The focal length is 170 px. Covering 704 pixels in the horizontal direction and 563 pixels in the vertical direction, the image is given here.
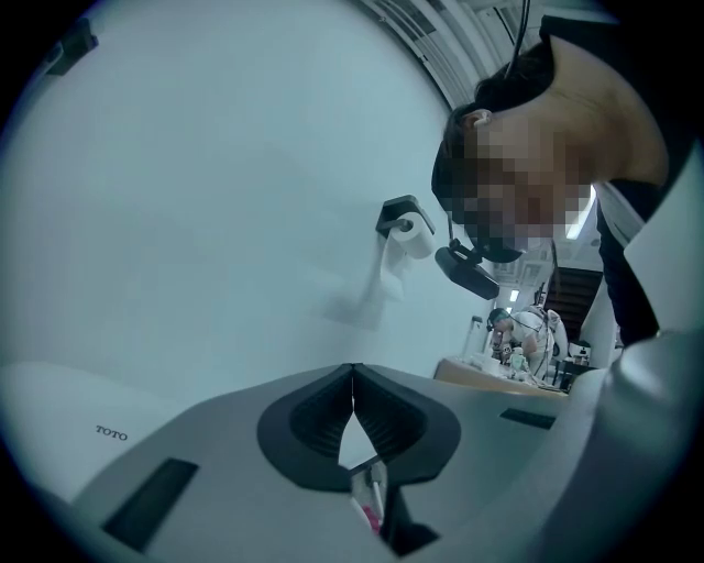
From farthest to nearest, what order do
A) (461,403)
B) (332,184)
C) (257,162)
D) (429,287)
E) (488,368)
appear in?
(488,368) > (429,287) > (332,184) > (257,162) > (461,403)

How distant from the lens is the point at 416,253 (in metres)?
0.425

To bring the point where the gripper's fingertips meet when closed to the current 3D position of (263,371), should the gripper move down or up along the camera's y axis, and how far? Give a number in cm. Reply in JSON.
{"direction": "down", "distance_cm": 12.4}

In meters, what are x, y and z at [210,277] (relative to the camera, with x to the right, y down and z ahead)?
(-0.220, -0.004, 0.219)

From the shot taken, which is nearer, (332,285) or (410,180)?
(332,285)

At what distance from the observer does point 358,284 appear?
41.8 cm

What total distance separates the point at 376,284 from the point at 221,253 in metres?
0.370

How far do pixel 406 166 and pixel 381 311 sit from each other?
53.0 centimetres

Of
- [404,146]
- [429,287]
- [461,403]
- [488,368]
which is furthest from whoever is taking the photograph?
[488,368]

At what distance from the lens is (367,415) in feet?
0.275

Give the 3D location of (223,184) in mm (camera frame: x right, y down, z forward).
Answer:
(-207, -159, 213)

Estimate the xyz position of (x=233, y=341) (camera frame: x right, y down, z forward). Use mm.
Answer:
(-201, 106, 246)

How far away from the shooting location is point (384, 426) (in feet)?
0.229

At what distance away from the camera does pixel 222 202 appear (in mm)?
217

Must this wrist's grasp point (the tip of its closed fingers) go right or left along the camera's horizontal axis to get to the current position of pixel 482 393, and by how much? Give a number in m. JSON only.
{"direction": "right", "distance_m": 0.053}

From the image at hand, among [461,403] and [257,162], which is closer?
[461,403]

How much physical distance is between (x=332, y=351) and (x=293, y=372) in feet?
0.344

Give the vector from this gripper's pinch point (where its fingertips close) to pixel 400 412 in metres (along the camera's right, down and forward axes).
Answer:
(0.015, 0.006, -0.049)

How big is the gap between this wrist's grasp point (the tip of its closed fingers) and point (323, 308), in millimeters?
258

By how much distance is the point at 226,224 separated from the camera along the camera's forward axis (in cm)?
22.6

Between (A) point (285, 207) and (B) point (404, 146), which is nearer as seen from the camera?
(A) point (285, 207)

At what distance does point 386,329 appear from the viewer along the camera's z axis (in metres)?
0.511

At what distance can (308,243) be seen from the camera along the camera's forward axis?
1.067ft

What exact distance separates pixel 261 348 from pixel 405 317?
1.555ft

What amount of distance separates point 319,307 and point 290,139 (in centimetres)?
36.4

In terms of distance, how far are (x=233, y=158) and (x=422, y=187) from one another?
66.4 cm

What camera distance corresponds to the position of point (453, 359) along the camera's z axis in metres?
1.006
